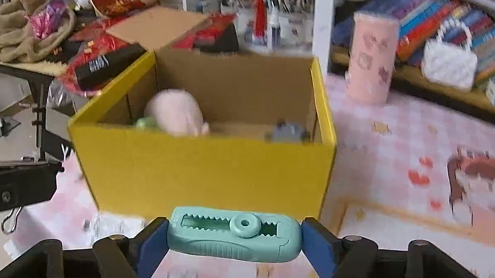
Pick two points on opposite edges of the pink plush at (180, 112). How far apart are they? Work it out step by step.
Real size ≈ 7.7 cm
Endpoints: (144, 112), (201, 112)
Size in pixels = 201 - 144 = 57 px
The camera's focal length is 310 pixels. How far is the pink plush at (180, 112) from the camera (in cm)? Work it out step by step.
Depth = focal length * real size / size in pixels = 310 * 7.7 / 57 = 41.9 cm
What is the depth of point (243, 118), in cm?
47.8
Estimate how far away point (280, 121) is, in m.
0.467
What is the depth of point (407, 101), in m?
0.568
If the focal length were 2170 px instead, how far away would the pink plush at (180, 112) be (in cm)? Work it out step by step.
Depth = focal length * real size / size in pixels = 2170 * 7.7 / 57 = 293.1 cm
